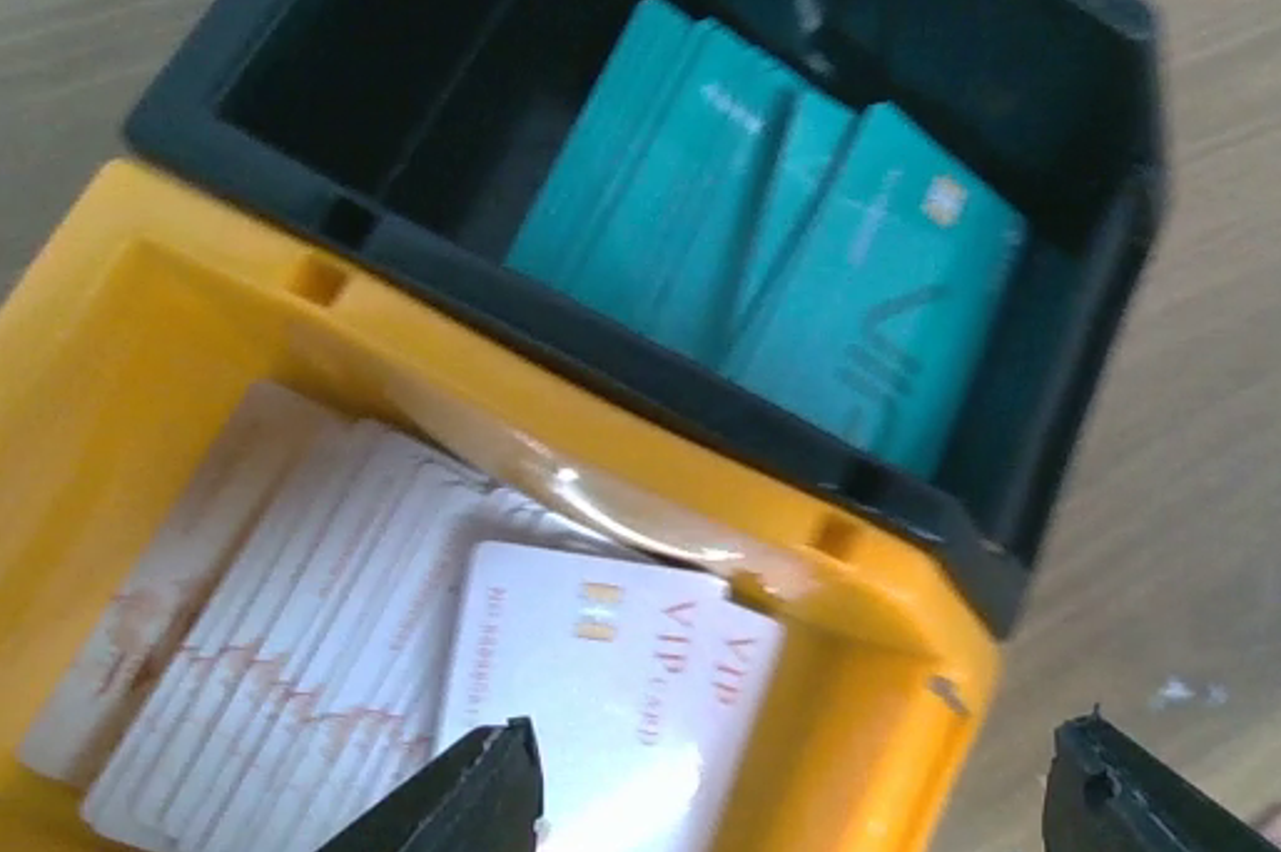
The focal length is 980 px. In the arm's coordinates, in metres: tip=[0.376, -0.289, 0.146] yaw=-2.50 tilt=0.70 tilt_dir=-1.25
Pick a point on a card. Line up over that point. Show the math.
Card: at (85, 716)
Where the gripper would land: (653, 710)
Gap right in the picture: about -0.109 m
Gap up in the picture: about 0.001 m
Picture right, in the arm's axes = (cos(yaw), sin(yaw)) = (cos(-2.50), sin(-2.50)) = (-0.801, -0.598)
Picture up, in the arm's axes = (-sin(yaw), cos(yaw)) = (0.598, -0.801)
Move = gap right * picture right + gap up * picture up = -0.109 * (-0.801, -0.598) + 0.001 * (0.598, -0.801) = (0.088, 0.064) m
Target = tip + move = (0.376, -0.289) + (0.088, 0.064) = (0.464, -0.225) m
Distance to move = sqrt(0.088^2 + 0.064^2) = 0.109 m
Lined up before moving (within 0.02 m)? 0.109 >= 0.02, so no
